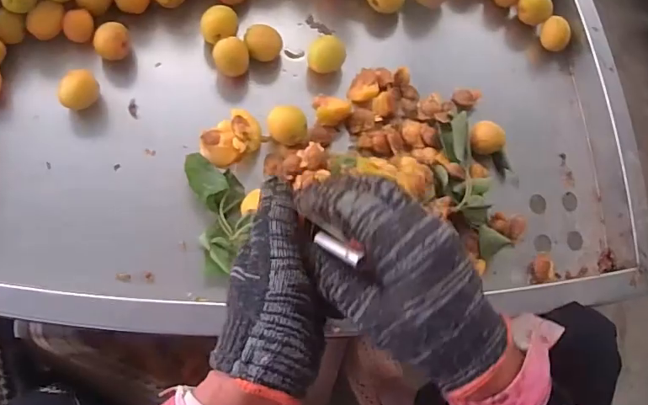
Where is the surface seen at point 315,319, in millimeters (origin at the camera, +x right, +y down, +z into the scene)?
(-3, 66, 287)

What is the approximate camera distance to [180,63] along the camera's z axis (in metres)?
0.510

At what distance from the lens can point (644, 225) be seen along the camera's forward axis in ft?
1.420

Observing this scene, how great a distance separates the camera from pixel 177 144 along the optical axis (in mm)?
455

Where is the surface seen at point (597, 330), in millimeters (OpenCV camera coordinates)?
(229, 114, 378)

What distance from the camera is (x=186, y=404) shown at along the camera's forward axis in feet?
0.901

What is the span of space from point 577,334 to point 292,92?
35.2cm

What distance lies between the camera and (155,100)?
1.579 feet

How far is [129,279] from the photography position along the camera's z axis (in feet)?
1.361

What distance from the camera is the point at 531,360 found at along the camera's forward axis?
0.286 meters

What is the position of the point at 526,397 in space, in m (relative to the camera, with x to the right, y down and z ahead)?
(0.123, 0.118, 0.276)

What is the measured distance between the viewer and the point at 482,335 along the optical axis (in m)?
0.267

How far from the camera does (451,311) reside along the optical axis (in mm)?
264
